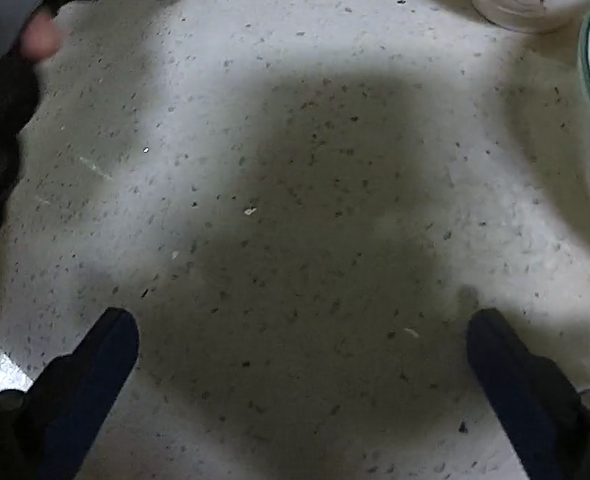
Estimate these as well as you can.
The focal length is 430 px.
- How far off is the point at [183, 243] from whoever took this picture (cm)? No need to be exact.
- 15 centimeters
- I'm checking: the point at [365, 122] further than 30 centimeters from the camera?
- no
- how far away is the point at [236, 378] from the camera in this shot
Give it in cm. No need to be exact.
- 12 centimeters
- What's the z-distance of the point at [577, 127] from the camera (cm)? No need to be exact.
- 12 centimeters
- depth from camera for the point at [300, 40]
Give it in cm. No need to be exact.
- 17 centimeters
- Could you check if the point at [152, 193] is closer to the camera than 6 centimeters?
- no
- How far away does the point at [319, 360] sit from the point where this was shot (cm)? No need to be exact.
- 12 centimeters
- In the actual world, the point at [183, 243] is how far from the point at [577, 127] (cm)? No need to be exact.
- 14 centimeters
